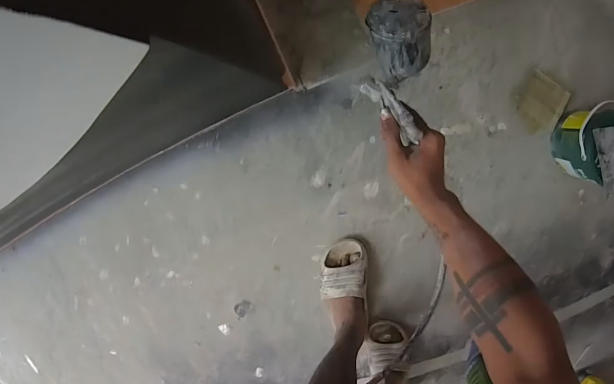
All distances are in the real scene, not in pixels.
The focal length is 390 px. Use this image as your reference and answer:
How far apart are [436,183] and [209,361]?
34.48 inches

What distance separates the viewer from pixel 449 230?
44.4 cm

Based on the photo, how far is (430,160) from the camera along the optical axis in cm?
48.0

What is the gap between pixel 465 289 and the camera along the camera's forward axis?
15.70 inches

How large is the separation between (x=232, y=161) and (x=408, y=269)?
506 millimetres

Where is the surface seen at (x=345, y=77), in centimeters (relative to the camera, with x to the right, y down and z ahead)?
(8.5, -26.0, 84.5)

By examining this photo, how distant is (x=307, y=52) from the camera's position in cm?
84.1

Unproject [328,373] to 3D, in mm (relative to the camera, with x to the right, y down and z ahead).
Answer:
(40, 353, 694)

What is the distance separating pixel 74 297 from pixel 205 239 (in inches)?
21.22

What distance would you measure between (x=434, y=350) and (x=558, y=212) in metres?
0.491

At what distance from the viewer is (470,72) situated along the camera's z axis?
32.06 inches

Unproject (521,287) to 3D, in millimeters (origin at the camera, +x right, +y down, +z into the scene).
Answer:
(229, 102, 358)

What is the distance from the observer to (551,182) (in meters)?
0.824

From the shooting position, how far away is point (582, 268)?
854 mm

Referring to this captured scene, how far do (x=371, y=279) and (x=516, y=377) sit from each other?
626mm

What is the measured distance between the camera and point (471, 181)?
864 millimetres

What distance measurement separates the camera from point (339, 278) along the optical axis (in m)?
0.885
